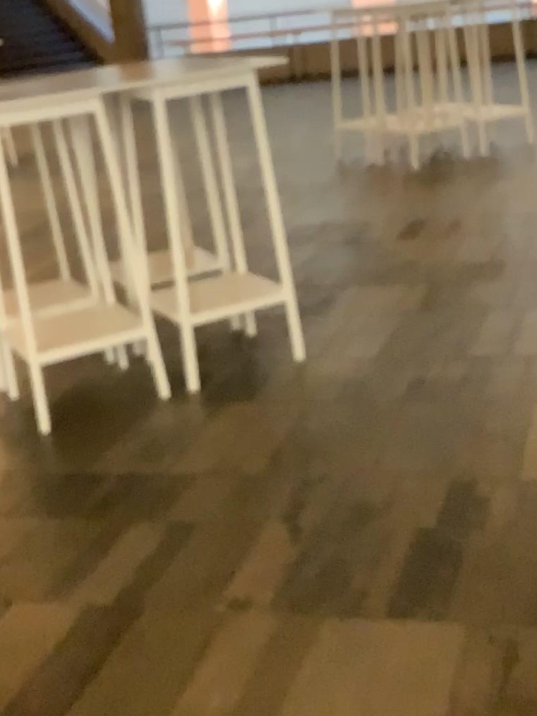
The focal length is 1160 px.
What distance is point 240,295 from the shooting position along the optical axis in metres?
4.58

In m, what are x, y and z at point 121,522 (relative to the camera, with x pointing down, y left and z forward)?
(0.47, 0.42, 3.40)

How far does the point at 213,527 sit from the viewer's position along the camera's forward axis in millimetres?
3304

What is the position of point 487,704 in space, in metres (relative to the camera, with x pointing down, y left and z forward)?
(0.69, -0.44, 2.39)

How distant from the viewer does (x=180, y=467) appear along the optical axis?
12.2ft

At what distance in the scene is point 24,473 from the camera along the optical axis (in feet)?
12.6

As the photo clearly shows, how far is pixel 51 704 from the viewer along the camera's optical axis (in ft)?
8.49

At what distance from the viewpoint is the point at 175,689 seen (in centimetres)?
259

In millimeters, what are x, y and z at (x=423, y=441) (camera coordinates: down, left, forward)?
(260, -485, 3667)

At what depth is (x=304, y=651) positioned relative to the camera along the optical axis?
2.66 meters

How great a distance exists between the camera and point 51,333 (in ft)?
14.7

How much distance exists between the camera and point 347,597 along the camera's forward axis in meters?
2.86
